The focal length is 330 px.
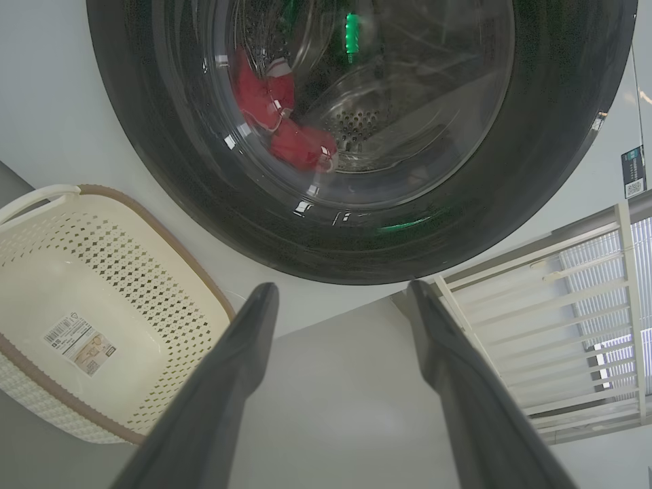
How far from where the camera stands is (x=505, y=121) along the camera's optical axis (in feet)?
1.061

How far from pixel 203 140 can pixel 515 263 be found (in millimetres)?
1636

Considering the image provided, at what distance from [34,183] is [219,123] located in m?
0.288

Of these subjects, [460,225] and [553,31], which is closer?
[553,31]

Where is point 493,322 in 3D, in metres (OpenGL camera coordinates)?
(0.913, -0.430, -1.766)

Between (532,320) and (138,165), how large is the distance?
194.8 centimetres

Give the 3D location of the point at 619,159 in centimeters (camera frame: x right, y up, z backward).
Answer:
(33.1, 9.5, -34.6)

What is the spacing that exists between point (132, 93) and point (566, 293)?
6.405ft

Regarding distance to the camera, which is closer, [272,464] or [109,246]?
[109,246]

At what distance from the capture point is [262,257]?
0.426 metres

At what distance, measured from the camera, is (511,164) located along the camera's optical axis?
335 mm

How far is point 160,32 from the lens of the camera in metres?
0.303

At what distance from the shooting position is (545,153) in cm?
31.8

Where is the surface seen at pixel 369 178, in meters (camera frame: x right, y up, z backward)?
(0.058, 0.086, -0.429)

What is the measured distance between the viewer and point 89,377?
1.423 ft

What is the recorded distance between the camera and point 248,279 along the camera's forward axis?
51.9cm

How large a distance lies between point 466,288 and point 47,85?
178.5 cm

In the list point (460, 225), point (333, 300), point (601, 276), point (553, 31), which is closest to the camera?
point (553, 31)

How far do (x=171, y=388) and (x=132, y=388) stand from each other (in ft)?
0.199

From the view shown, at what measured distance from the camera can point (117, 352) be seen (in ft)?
1.565

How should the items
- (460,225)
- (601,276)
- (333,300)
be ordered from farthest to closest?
1. (601,276)
2. (333,300)
3. (460,225)

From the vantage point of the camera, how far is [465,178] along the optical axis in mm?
361

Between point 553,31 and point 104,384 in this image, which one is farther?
point 104,384
